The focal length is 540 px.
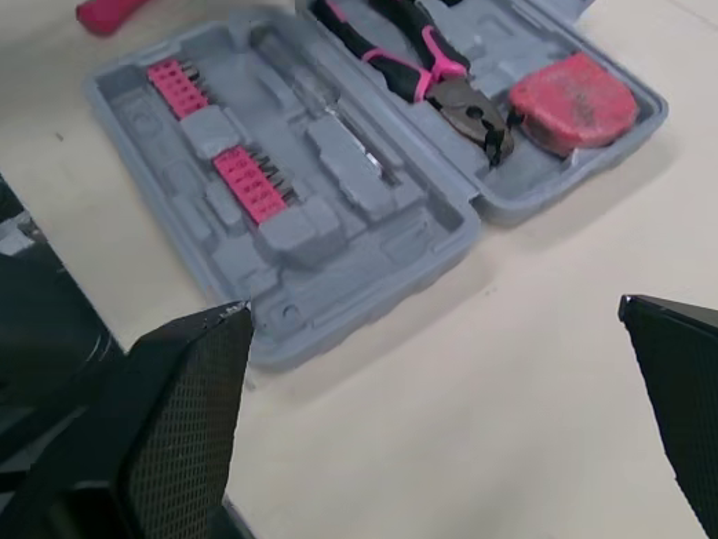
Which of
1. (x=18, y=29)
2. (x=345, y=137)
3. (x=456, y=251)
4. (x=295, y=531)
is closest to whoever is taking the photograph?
(x=295, y=531)

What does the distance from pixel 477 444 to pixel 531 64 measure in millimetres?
214

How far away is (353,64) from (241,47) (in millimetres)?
73

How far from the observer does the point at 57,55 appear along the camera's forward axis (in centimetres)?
34.7

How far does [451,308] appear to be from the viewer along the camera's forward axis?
0.801ft

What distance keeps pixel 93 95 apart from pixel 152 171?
0.061 metres

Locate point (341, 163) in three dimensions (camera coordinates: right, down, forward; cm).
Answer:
(-0.9, -5.3, 27.2)

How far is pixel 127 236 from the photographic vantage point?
0.269 metres

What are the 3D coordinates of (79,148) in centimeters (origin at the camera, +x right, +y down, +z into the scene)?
(-15.4, -6.7, 30.2)

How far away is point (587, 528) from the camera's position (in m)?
0.197

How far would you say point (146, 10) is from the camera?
0.362m

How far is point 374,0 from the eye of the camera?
341mm

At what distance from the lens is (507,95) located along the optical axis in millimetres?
300

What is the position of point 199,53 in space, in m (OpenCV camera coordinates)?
(-0.094, -0.127, 0.321)

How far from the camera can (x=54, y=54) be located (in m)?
0.348

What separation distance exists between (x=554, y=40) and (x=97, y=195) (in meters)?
0.275

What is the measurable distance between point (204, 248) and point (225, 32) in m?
0.149

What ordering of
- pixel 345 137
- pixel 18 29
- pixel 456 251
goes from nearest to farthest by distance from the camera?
1. pixel 456 251
2. pixel 345 137
3. pixel 18 29

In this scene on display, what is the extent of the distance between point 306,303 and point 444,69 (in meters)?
0.156

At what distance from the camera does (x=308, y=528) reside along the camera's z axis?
0.656 feet

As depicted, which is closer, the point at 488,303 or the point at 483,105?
the point at 488,303

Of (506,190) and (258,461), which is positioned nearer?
(258,461)
